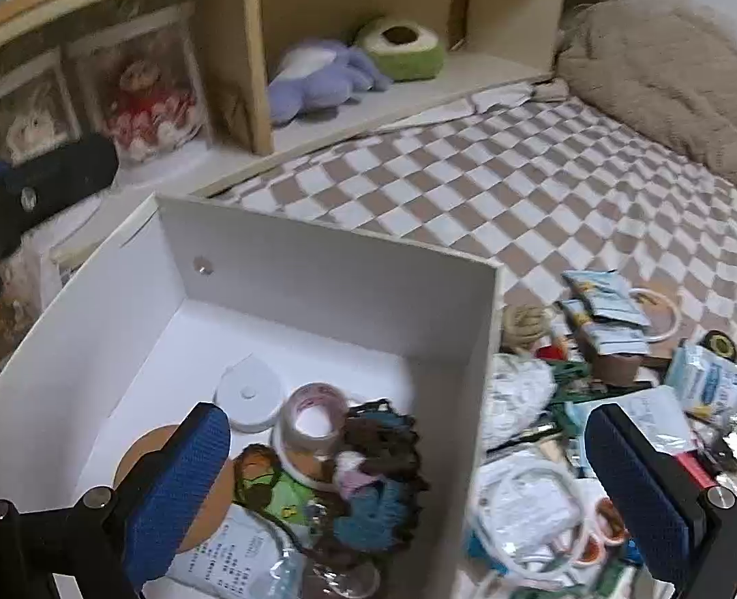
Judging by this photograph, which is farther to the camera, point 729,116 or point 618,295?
point 729,116

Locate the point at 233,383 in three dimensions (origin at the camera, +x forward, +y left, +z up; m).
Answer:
(0.296, 0.100, -0.061)

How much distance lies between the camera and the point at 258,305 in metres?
0.344

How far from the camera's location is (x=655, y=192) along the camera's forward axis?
0.526 m

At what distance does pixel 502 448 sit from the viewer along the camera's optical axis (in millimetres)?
274

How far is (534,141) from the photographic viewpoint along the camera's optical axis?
0.596 m

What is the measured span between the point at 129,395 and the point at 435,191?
402mm

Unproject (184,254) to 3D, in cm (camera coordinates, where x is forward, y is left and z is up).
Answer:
(32.7, 15.4, 3.6)

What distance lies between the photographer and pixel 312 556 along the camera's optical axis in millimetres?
191

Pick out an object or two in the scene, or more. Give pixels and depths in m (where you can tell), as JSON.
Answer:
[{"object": "tape roll", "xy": [313, 417], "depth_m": 0.276}, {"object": "white tape measure", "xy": [249, 391], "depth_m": 0.292}, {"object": "white open box", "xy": [338, 267], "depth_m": 0.285}, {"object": "cork coaster", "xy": [136, 462]}]

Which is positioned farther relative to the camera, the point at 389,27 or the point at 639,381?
the point at 389,27

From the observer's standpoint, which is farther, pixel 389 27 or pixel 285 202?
pixel 389 27

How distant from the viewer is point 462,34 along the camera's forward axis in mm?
900

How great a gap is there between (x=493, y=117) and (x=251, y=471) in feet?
2.092

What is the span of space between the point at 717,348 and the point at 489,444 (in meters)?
0.296

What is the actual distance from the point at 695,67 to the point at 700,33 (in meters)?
0.099

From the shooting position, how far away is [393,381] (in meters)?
0.319

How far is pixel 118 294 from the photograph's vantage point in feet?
0.902
